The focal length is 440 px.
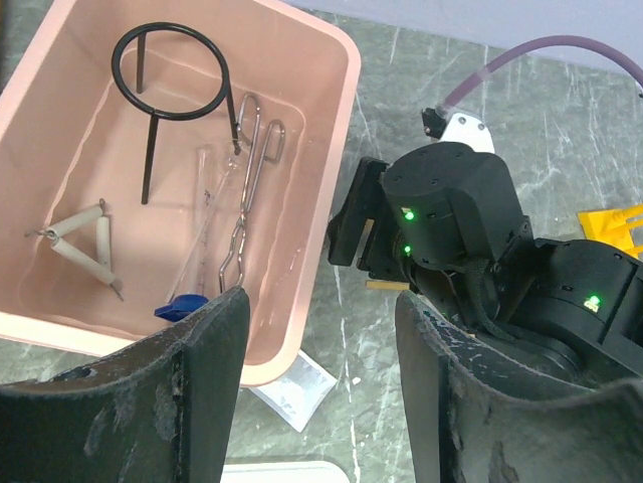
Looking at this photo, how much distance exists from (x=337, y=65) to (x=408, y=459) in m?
0.382

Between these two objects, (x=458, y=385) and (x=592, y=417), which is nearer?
(x=592, y=417)

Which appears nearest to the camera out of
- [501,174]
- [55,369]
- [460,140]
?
[501,174]

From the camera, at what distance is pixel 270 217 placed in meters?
0.441

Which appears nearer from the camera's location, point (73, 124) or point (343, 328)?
point (73, 124)

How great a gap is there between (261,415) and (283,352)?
155mm

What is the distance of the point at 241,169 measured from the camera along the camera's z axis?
452 millimetres

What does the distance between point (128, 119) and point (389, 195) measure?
0.308 metres

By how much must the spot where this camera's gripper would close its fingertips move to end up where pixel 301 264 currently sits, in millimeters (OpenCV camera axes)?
(-13, -3, 152)

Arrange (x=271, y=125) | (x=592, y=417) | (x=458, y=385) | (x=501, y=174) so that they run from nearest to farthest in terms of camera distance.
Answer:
(x=592, y=417), (x=458, y=385), (x=501, y=174), (x=271, y=125)

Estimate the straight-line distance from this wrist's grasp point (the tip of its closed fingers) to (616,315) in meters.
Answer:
0.168

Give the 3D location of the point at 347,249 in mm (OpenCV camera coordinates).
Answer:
(23, 7, 380)

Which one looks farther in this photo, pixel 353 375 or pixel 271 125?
pixel 271 125

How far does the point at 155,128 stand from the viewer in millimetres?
326

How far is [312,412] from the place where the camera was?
1.338 ft

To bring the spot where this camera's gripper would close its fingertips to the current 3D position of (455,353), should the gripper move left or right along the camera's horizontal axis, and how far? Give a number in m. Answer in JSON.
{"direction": "right", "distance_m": 0.027}

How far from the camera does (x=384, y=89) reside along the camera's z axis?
0.549 m

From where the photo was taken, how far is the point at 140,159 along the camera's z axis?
0.427 metres

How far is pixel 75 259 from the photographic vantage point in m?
0.350

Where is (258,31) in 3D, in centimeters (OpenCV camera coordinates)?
(-5.3, -17.7, 36.9)

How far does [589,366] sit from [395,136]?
0.374m

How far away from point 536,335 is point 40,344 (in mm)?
270

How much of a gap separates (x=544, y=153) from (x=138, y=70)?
1.753 feet

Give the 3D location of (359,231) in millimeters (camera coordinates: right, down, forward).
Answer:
(33, -8, 372)

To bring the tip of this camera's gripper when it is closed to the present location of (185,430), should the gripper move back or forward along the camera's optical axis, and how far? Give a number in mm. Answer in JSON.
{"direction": "back", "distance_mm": 61}

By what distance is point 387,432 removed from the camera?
0.432 metres

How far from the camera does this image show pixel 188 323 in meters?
0.108
